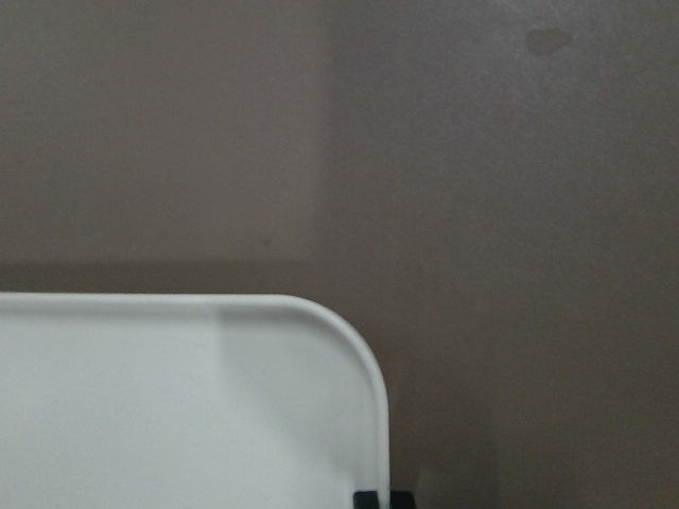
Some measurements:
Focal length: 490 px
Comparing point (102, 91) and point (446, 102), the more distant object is point (102, 91).
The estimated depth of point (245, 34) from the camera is 7.2 in.
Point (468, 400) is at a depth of 6.4 in.
